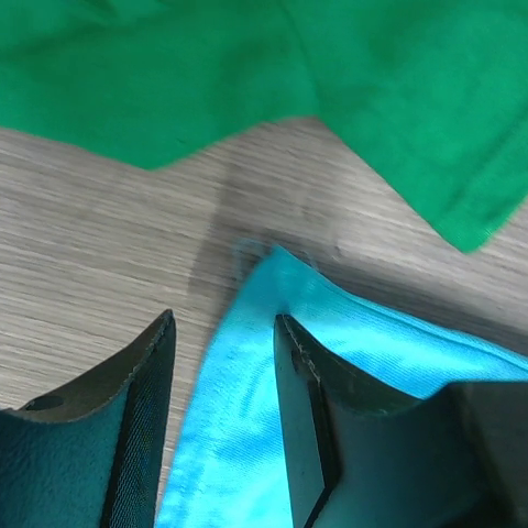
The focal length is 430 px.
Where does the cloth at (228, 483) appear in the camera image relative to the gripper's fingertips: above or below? In the camera image, the cloth at (228, 483) is below the gripper's fingertips.
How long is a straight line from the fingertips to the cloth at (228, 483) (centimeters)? I'd put it at 9.5 centimetres.
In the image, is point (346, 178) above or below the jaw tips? Point (346, 178) appears above the jaw tips in the image.
